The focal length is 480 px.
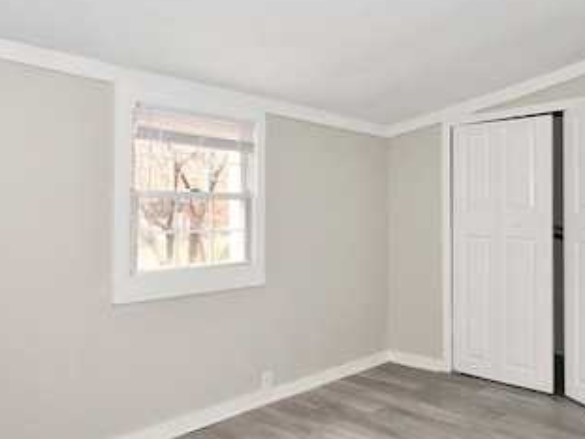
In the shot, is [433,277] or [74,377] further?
[433,277]

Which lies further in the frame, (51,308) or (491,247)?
(491,247)

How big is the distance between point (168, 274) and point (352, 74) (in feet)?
5.75

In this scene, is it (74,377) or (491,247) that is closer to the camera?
(74,377)

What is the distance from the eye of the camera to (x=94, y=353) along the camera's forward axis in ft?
8.93

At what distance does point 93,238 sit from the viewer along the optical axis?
2710 millimetres

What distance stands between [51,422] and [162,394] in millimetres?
607

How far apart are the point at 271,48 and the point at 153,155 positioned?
37.8 inches

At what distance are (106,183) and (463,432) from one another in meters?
2.60

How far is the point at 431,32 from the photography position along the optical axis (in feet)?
8.83

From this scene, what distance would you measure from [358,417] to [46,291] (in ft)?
6.81

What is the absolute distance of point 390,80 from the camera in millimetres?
3376

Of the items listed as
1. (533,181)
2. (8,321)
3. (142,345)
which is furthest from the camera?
(533,181)

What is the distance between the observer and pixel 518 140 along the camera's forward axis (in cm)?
372

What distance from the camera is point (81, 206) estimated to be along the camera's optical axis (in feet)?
8.77

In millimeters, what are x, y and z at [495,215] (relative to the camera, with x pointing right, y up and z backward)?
(1678, 36, -3855)

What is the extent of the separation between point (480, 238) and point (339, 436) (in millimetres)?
1996

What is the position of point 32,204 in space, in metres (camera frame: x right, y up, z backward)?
(-1.29, 0.08, -2.52)

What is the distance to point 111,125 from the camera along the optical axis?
109 inches

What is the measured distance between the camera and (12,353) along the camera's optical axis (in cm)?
246

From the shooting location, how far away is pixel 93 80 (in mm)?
2713

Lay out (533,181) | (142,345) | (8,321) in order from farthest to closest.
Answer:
(533,181)
(142,345)
(8,321)

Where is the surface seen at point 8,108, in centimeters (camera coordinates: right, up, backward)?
(-137, 55, -245)
